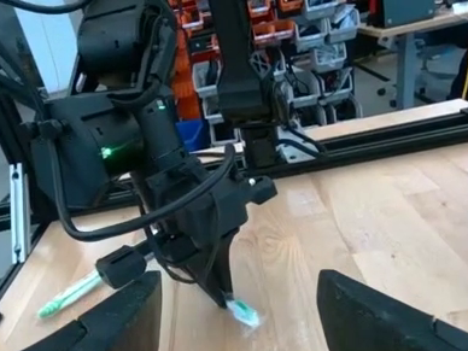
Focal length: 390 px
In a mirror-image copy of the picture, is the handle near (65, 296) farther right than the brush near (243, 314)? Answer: Yes.
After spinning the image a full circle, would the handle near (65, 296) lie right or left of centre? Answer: Left.
